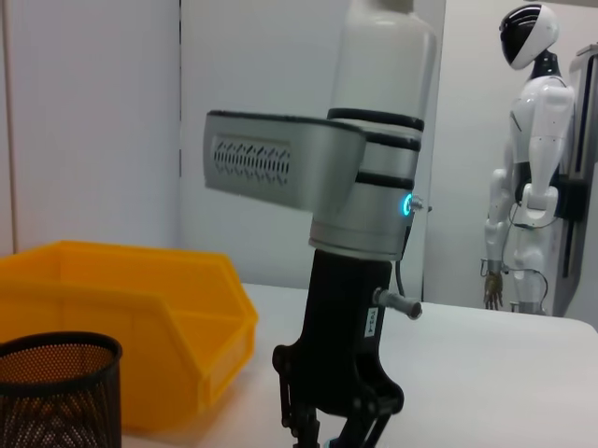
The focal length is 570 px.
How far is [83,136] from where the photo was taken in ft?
2.125

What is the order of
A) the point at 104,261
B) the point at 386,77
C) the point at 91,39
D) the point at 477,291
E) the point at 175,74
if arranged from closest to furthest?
the point at 386,77 < the point at 104,261 < the point at 91,39 < the point at 175,74 < the point at 477,291

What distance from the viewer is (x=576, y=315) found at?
195.0cm

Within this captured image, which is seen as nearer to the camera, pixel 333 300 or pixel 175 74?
pixel 333 300

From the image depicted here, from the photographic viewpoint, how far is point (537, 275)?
185.4cm

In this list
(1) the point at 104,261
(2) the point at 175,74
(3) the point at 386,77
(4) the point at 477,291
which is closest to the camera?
(3) the point at 386,77

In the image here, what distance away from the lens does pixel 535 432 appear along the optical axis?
0.479 m

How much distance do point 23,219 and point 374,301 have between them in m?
0.396

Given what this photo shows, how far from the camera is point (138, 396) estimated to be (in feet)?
1.467

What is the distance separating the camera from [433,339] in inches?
26.81

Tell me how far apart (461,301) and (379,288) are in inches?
100.12

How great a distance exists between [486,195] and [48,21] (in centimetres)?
231.8

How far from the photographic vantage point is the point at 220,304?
0.551m

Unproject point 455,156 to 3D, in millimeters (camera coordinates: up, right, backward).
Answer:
(321, 745, -2615)

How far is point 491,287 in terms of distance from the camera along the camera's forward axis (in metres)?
2.466

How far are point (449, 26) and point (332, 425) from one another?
2407 millimetres

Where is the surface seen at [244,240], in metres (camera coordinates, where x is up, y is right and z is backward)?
(-0.023, -0.077, -0.911)

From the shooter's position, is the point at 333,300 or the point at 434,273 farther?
the point at 434,273

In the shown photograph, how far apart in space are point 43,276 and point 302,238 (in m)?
0.419

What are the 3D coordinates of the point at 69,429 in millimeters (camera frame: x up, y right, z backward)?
(-114, -125, -322)

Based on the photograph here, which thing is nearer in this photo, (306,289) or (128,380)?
(128,380)

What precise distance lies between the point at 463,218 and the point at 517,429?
2255 millimetres

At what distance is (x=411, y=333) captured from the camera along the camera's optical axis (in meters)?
0.696
